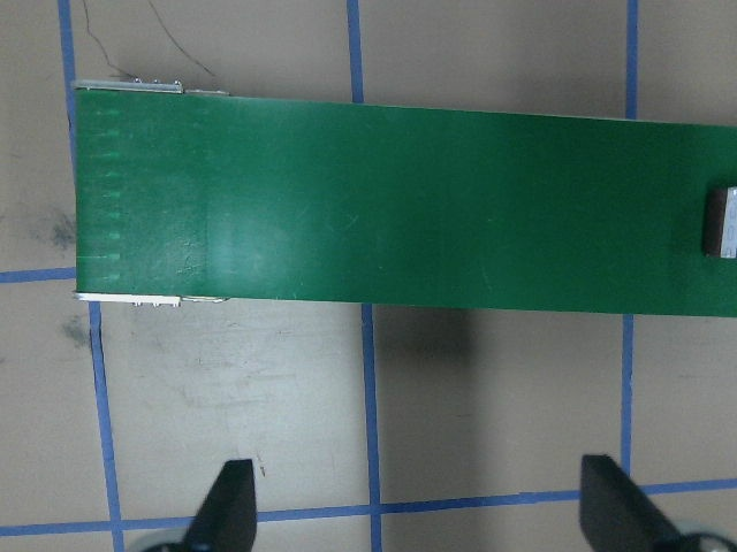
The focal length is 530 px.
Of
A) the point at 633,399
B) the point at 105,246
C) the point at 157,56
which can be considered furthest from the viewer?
the point at 633,399

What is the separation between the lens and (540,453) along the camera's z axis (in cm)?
50.7

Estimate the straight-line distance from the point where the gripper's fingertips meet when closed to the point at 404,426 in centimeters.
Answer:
34.8

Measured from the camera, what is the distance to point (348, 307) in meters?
0.483

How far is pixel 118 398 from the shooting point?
1.581 ft

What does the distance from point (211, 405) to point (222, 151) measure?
23.3 cm

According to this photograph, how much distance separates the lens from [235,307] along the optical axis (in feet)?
1.570

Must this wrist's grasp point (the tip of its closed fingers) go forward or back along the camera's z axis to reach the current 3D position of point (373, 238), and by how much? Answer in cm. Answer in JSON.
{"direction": "forward", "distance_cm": 25.1}

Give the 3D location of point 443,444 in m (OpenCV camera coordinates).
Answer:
(0.066, 0.160, 0.502)

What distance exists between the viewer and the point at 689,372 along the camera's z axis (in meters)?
0.506

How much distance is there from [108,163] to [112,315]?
0.487ft

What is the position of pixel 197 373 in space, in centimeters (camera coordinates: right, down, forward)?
(-16.0, 8.9, 48.3)

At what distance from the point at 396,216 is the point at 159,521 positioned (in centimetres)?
36.1

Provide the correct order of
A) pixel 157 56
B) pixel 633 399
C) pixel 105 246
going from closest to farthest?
pixel 105 246 → pixel 157 56 → pixel 633 399

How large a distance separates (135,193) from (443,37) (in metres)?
0.287

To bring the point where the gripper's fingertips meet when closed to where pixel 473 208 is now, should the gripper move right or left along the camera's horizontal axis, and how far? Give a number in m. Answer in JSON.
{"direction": "right", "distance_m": 0.066}

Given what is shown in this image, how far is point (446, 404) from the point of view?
49.8 centimetres

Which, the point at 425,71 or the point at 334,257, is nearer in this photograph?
the point at 334,257

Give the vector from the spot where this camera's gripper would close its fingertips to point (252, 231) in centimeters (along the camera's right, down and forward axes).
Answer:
(-10.4, -9.2, 24.5)

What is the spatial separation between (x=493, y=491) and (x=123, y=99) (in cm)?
46.4

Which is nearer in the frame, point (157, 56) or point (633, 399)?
point (157, 56)

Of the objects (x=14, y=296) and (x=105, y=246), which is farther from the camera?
(x=14, y=296)

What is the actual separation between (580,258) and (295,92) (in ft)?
0.904

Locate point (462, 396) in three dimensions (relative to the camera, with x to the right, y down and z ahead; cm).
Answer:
(8.3, 11.3, 49.7)

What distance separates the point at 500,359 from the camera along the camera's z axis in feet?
1.626

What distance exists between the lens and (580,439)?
508mm

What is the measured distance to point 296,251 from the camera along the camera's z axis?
0.409m
